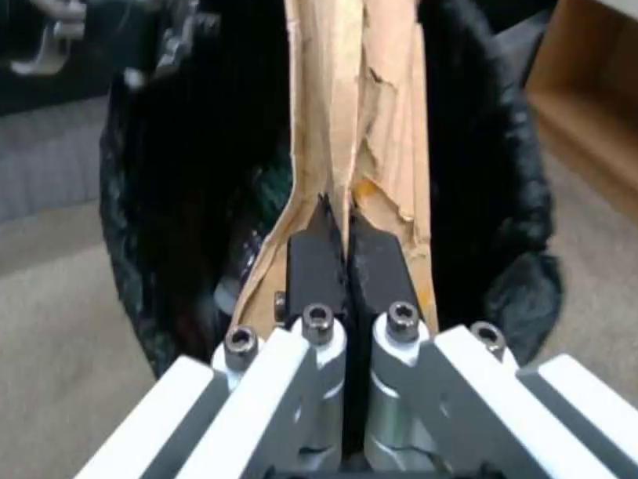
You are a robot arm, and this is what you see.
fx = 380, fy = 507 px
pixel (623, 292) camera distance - 0.74 meters
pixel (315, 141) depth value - 0.15 meters
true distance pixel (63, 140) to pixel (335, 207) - 0.66 meters
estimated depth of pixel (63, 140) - 0.62 meters
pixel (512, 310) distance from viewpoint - 0.22 meters
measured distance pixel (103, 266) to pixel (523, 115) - 0.64 meters
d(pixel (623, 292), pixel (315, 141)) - 0.82 meters
